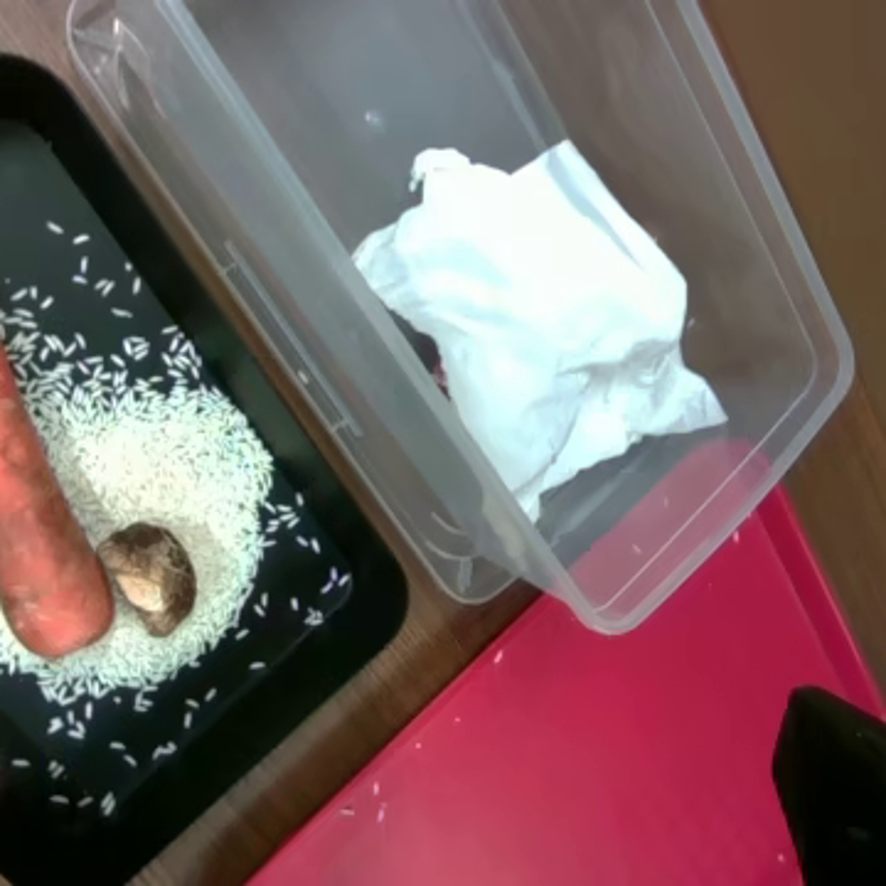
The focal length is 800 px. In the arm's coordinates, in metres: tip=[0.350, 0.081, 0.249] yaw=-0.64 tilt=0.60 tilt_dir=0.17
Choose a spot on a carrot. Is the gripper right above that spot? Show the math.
Carrot: pixel (52, 579)
Going straight down, the gripper lands at: (124, 506)
Error right in the picture ≈ -0.029 m
Error up in the picture ≈ -0.021 m
Picture right, in the arm's axes = (cos(yaw), sin(yaw)) = (cos(-0.64), sin(-0.64)) = (0.802, -0.597)
Picture up, in the arm's axes = (-sin(yaw), cos(yaw)) = (0.597, 0.802)
Move = error right × picture right + error up × picture up = -0.029 × (0.802, -0.597) + (-0.021) × (0.597, 0.802) = (-0.036, 0.000) m
Goal = tip + move = (0.350, 0.081) + (-0.036, 0.000) = (0.314, 0.081) m
Distance to move = √((-0.036)² + 0.000²) = 0.036 m
Lined up (within 0.02 m)? 0.036 ≥ 0.02, so no
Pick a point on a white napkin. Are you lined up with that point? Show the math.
White napkin: pixel (518, 267)
Going straight down, the gripper lands at: (124, 506)
Error right in the picture ≈ 0.159 m
Error up in the picture ≈ 0.103 m
Picture right, in the arm's axes = (cos(yaw), sin(yaw)) = (cos(-0.64), sin(-0.64)) = (0.802, -0.597)
Picture up, in the arm's axes = (-sin(yaw), cos(yaw)) = (0.597, 0.802)
Move = error right × picture right + error up × picture up = 0.159 × (0.802, -0.597) + 0.103 × (0.597, 0.802) = (0.189, -0.012) m
Goal = tip + move = (0.350, 0.081) + (0.189, -0.012) = (0.539, 0.069) m
Distance to move = √(0.189² + (-0.012)²) = 0.189 m
Lined up (within 0.02 m)? 0.189 ≥ 0.02, so no
